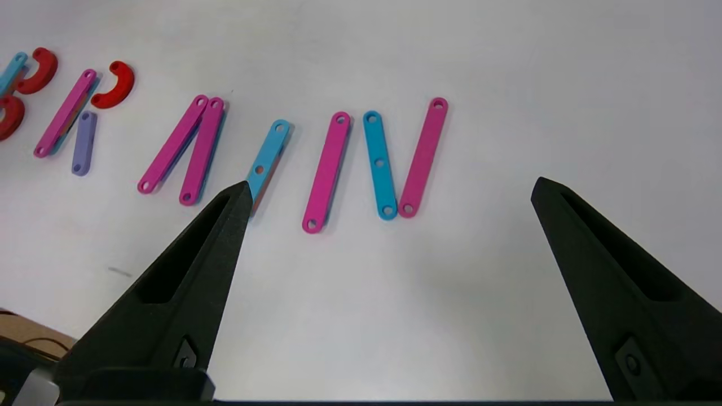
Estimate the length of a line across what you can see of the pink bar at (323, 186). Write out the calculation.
Physical size ~ 12.8 cm
Edges: (310, 233), (344, 112)
Apparent size = sqrt((344 - 310)**2 + (233 - 112)**2) = 126 px
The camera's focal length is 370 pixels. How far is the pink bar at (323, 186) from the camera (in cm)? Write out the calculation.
Distance from the camera = focal length * physical size / apparent size = 370 * 12.8 / 126 = 37.6 cm
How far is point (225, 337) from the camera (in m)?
0.334
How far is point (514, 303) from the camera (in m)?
0.296
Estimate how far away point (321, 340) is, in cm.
31.6
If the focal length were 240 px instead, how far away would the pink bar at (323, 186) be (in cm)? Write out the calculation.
Distance from the camera = focal length * physical size / apparent size = 240 * 12.8 / 126 = 24.4 cm
